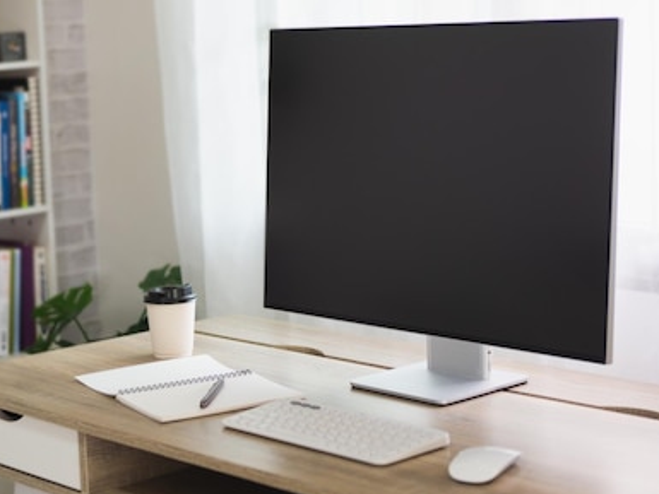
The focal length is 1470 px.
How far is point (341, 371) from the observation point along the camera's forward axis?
233cm

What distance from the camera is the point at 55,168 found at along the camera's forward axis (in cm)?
363

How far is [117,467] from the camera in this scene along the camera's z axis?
2134mm

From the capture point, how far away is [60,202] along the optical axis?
3651 mm

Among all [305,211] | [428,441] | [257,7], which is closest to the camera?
[428,441]

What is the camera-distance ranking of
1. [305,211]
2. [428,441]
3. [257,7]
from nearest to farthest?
[428,441], [305,211], [257,7]

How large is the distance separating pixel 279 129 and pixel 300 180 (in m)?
0.10

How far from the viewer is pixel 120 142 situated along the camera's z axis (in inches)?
142

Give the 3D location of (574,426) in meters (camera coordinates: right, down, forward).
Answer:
(0.33, 0.24, 1.97)

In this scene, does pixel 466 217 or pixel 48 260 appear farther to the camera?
pixel 48 260

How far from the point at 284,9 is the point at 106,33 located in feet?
2.36

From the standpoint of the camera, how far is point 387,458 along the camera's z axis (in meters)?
1.82

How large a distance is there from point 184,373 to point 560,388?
581 millimetres

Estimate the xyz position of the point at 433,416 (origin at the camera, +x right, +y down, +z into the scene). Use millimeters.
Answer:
(144, 234, 2036)

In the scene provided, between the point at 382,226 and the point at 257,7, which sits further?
the point at 257,7

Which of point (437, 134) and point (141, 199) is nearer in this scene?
point (437, 134)

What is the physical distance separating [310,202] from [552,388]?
1.53ft

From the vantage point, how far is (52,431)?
215 centimetres

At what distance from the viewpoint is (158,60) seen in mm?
3470

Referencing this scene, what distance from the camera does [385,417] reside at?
6.58 feet

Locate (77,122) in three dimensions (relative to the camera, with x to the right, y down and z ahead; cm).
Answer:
(-63, -31, 366)

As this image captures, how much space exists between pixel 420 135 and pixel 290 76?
0.93 feet

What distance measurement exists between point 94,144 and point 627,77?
5.44ft
